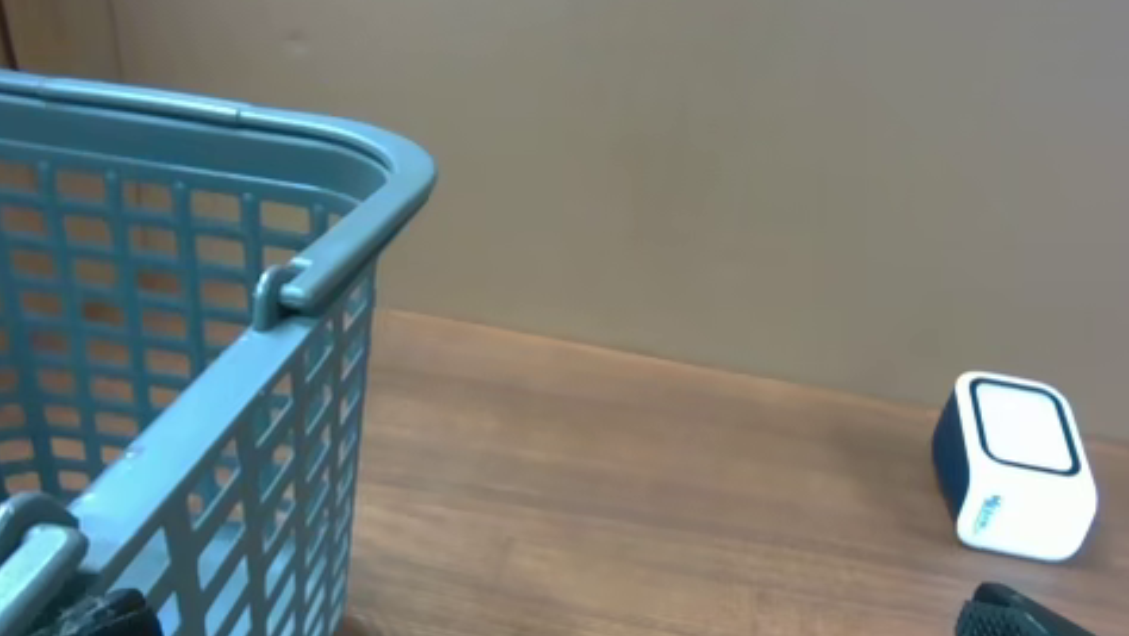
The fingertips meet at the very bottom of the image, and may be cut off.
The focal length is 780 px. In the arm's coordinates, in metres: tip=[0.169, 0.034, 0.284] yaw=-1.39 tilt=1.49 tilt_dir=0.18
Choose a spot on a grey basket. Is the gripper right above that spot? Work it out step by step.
Grey basket: at (25, 203)
Where the gripper would land: below the picture
Gap right in the picture: about -0.257 m
Gap up in the picture: about 0.293 m
Picture right, in the arm's axes = (cos(yaw), sin(yaw)) = (cos(-1.39), sin(-1.39)) = (0.180, -0.984)
Picture up, in the arm's axes = (-sin(yaw), cos(yaw)) = (0.984, 0.180)
Move = gap right * picture right + gap up * picture up = -0.257 * (0.180, -0.984) + 0.293 * (0.984, 0.180) = (0.242, 0.306) m
New position = tip + move = (0.169, 0.034) + (0.242, 0.306) = (0.411, 0.340) m
Length of the move = sqrt(0.242^2 + 0.306^2) = 0.390 m
Lined up (within 0.02 m)? 0.390 >= 0.02, so no
